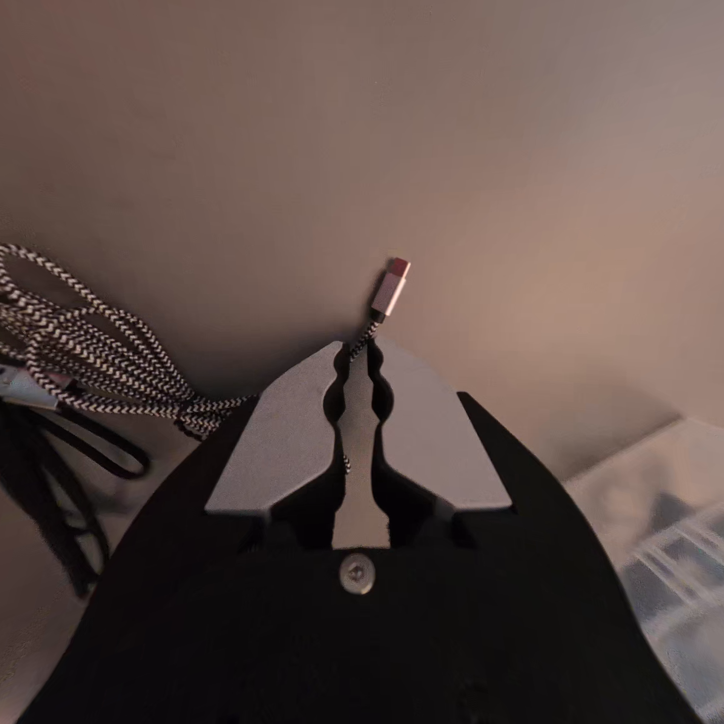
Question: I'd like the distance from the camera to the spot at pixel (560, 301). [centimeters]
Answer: About 15.5cm from the camera.

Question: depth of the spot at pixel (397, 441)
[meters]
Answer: Somewhere near 0.080m.

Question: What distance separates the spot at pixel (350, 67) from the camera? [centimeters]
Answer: That's 11.3cm.

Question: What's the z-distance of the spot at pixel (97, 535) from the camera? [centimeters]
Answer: Depth: 15.6cm.

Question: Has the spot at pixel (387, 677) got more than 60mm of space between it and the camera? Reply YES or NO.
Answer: NO.

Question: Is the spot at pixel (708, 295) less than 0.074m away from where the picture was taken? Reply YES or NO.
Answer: NO.

